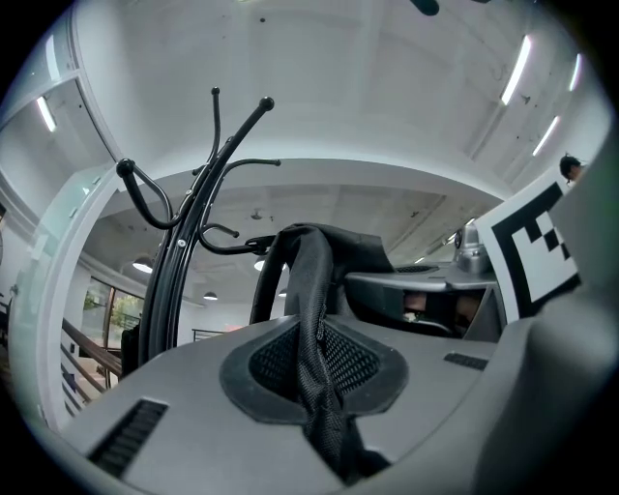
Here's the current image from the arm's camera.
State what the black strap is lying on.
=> A grey plastic surface with mesh vents
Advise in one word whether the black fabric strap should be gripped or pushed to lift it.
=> Gripped
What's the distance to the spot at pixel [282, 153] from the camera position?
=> The depth is 85.6 cm.
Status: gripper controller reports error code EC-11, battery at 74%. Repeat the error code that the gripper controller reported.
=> EC-11
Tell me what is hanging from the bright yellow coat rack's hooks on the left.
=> The coat rack is black, not yellow.
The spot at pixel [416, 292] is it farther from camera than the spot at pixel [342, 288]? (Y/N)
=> N
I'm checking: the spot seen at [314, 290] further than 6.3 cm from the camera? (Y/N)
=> Y
